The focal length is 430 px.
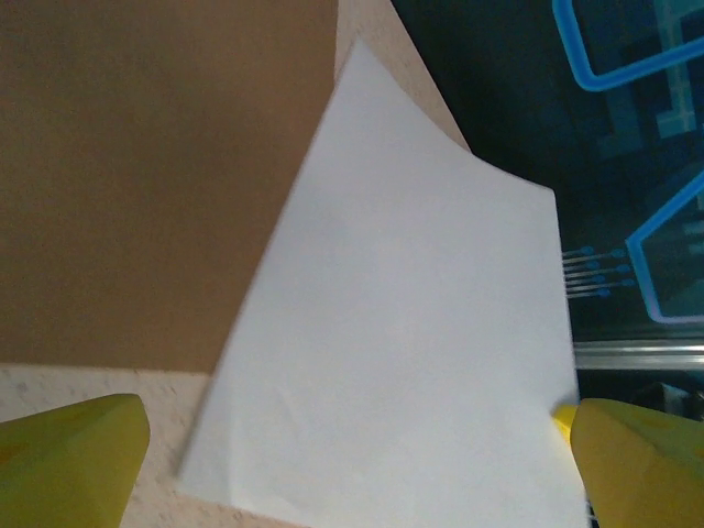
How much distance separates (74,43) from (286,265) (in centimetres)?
16.4

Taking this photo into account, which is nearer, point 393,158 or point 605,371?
point 393,158

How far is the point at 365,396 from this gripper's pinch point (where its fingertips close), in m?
0.227

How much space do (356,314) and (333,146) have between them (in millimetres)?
136

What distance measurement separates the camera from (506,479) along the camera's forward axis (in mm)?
327

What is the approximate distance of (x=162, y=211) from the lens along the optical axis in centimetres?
22.6

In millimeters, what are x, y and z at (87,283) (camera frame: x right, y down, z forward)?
(-121, 9, 194)

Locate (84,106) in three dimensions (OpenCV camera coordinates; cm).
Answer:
(-12.8, -7.5, 20.3)

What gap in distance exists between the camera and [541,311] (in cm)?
40.4

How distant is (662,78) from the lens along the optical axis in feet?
1.493

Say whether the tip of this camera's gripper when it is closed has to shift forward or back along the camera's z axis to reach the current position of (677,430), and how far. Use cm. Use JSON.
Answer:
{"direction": "back", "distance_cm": 2.0}

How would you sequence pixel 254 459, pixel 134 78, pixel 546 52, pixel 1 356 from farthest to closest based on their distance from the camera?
pixel 546 52, pixel 254 459, pixel 134 78, pixel 1 356

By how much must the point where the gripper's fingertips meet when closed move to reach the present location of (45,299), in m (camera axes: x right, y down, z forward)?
(-0.132, -0.019, 0.088)

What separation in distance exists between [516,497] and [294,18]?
0.410 meters

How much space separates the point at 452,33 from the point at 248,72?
0.300 metres

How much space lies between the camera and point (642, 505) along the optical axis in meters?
0.072

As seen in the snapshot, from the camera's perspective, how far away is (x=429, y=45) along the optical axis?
50.1 cm

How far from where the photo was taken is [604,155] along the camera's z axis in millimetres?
541

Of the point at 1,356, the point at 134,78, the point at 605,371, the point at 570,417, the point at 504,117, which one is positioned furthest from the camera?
the point at 605,371

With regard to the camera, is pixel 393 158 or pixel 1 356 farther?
pixel 393 158

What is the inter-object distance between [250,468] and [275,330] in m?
0.081

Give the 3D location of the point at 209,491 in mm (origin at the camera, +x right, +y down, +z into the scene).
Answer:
(-75, 121, 225)

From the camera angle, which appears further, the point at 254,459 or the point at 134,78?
the point at 254,459

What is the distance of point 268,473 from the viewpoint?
0.255 metres

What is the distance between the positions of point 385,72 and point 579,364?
70.8 centimetres

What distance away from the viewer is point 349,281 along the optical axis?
33.2cm

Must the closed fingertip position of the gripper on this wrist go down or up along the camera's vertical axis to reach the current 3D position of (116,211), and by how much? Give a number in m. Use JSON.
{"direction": "up", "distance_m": 0.059}
